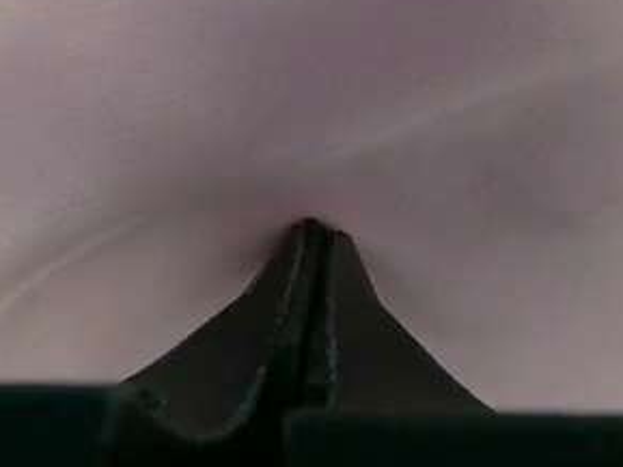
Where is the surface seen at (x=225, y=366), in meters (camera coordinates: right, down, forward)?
(-0.009, 0.013, 0.088)

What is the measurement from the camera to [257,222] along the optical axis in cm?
14.9

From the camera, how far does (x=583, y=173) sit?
15.2 centimetres

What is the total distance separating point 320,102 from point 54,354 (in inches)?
2.68

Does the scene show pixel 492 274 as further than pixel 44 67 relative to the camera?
Yes

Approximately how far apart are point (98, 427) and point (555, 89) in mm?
121

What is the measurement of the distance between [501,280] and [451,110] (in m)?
0.040

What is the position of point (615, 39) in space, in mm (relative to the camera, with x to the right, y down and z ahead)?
(51, -33, 137)

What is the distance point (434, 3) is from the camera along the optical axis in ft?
0.425

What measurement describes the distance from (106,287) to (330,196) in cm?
4.3

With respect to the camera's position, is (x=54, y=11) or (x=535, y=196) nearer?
(x=54, y=11)

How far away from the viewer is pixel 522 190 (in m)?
0.152

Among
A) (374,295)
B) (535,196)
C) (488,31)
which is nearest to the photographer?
(374,295)

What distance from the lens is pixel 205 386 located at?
0.269 ft

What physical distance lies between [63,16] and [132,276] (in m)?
0.049

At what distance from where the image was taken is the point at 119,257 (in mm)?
149

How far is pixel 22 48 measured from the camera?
124mm

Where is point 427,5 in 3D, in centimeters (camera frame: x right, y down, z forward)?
(1.8, -3.6, 13.0)

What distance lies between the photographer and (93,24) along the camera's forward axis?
0.407 ft

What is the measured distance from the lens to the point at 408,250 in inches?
6.17

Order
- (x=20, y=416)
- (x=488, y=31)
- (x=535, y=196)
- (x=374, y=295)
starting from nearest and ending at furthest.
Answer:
(x=20, y=416), (x=374, y=295), (x=488, y=31), (x=535, y=196)

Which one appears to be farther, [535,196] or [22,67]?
[535,196]

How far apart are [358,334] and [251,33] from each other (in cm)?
5.5
